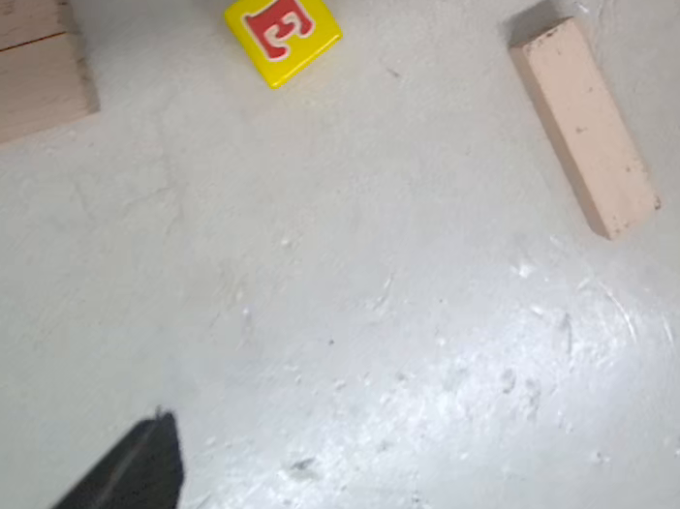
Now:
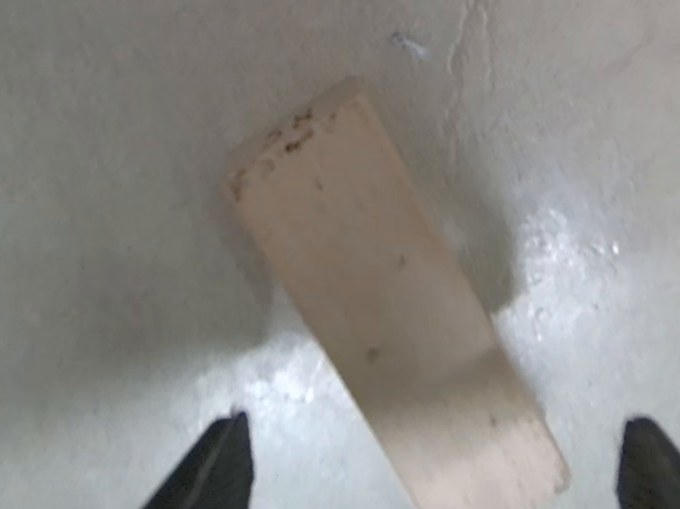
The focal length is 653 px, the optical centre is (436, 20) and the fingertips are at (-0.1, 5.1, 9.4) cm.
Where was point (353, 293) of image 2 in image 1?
[571, 102]
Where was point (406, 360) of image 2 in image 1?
[592, 134]
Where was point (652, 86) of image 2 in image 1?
out of view
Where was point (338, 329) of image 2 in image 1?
[564, 118]
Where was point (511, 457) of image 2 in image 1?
[636, 188]
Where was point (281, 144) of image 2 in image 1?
[545, 33]
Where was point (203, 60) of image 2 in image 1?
[498, 7]
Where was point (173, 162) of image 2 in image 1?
[484, 51]
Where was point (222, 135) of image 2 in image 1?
[504, 40]
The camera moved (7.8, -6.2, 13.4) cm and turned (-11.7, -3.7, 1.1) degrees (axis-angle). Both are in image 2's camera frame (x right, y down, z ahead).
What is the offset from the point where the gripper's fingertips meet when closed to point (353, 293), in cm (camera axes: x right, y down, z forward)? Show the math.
Match in image 1: (571, 102)
Lens distortion: small
Corrected for the turn = (571, 102) rotated by (11.7, 3.7, -1.1) degrees = (615, -35)
Parallax in y = -35 - 293 = -328 px
Pixels from centre = -35 - 20 = -55 px
Depth = (focal length * move down - pixels from centre * move ahead) / parallax = (653 * (-6.2) - (-55) * 13.4) / (-328) = (-4048.6 - (-737)) / (-328) = -3311.6 / (-328) = 10.1 cm
Right of the camera ~ -1.3 cm
Down from the camera ~ 4.0 cm
Offset = (right, down, depth) - fingertips = (-1.3, 4.0, 10.1) - (-0.1, 5.1, 9.4) = (-1.2, -1.1, 0.7) cm
Between the fingers? maybe
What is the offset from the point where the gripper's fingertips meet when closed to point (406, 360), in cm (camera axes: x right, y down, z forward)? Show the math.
Match in image 1: (592, 134)
Lens distortion: small
Corrected for the turn = (592, 134) rotated by (11.7, 3.7, -1.1) degrees = (636, -3)
Parallax in y = -3 - 360 = -363 px
Pixels from centre = -3 - 20 = -23 px
Depth = (focal length * move down - pixels from centre * move ahead) / parallax = (653 * (-6.2) - (-23) * 13.4) / (-363) = (-4048.6 - (-308.2)) / (-363) = -3740.4 / (-363) = 10.3 cm
Right of the camera ~ -0.5 cm
Down from the camera ~ 5.0 cm
Offset = (right, down, depth) - fingertips = (-0.5, 5.0, 10.3) - (-0.1, 5.1, 9.4) = (-0.4, -0.1, 0.9) cm
Between the fingers? maybe
